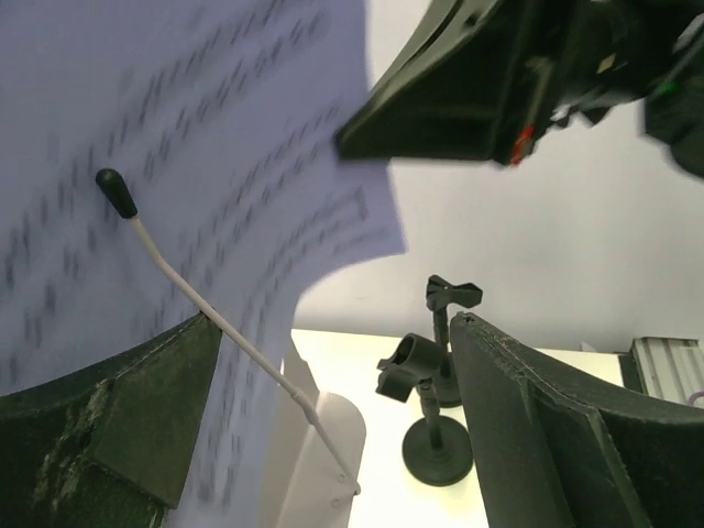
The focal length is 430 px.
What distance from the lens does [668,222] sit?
0.607 m

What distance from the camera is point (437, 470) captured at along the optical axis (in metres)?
0.631

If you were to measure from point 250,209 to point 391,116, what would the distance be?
0.251 feet

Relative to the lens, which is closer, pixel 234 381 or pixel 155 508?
pixel 155 508

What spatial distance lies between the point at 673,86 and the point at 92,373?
29.0 cm

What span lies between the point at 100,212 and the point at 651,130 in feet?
0.878

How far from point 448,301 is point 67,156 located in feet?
1.798

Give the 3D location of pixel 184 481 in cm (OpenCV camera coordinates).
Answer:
(-4.8, 5.9, 11.9)

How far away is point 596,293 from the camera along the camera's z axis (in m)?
0.707

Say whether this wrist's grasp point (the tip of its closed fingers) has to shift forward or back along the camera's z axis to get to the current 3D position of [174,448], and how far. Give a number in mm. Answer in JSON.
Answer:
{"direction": "back", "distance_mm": 37}

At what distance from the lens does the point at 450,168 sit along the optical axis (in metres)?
0.646

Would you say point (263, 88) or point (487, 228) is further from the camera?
point (487, 228)

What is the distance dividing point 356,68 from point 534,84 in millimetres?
82

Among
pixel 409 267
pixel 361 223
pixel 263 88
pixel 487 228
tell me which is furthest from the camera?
pixel 409 267

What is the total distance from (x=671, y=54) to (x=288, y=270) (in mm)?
232

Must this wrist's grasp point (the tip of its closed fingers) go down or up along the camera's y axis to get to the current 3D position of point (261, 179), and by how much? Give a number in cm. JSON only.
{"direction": "up", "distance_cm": 5.6}

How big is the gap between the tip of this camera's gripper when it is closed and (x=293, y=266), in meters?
0.075

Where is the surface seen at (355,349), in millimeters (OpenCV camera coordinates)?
(2, 159, 857)

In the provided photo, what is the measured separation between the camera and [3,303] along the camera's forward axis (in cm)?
10.7

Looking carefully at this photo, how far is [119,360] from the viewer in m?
0.099

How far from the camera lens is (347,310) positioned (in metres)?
0.894

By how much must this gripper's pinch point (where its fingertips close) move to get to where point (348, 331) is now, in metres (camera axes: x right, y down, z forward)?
(-0.008, 0.116, 0.781)

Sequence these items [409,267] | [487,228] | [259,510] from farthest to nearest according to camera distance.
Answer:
1. [409,267]
2. [487,228]
3. [259,510]

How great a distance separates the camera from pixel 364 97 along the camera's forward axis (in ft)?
0.639

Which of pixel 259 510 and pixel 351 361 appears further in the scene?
pixel 351 361

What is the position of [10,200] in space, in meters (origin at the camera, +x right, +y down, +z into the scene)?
(-0.088, -0.017, 0.108)

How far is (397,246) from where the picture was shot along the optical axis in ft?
0.806
